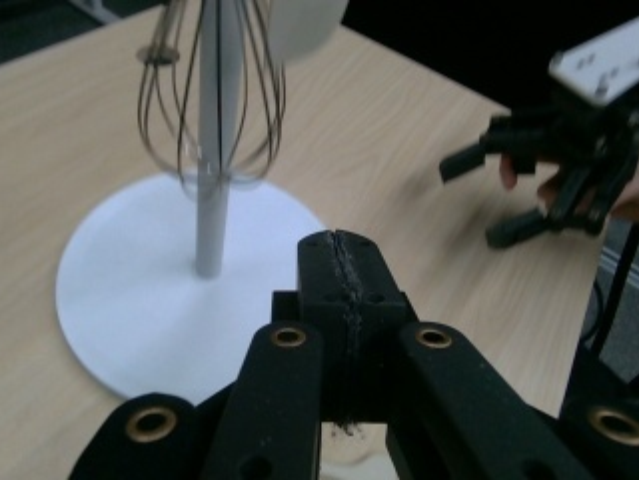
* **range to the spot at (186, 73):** 479 millimeters
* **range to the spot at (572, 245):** 441 millimeters
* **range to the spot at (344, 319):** 83 millimeters
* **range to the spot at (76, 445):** 245 millimeters
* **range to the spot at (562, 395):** 338 millimeters
